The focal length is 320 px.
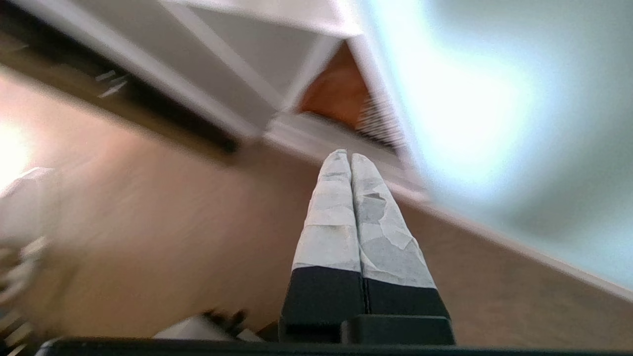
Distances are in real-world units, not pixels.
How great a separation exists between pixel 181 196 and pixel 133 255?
27.9 cm

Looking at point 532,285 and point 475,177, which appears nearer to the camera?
point 475,177

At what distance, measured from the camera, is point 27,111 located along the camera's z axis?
161.2 centimetres

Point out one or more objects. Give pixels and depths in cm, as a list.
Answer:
- floor [148,238]: 112.6 cm

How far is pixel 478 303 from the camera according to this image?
2.399 feet

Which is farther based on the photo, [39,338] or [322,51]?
[39,338]

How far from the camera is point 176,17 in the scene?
0.612 meters

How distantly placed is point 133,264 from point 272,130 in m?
0.704

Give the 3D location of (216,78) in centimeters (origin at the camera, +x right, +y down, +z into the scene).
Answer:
(-23.8, -23.3, 74.5)

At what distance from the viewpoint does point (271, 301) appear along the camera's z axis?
90.8 cm

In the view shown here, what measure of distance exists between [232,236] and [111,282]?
0.531m

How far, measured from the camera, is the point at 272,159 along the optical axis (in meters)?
1.021

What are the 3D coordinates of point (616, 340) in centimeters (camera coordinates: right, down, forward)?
(59.9, 32.7, 63.6)

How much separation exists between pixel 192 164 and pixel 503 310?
102.2 cm

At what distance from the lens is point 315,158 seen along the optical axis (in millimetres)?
901

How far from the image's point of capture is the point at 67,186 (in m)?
1.355

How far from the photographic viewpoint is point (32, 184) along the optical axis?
1.451 meters
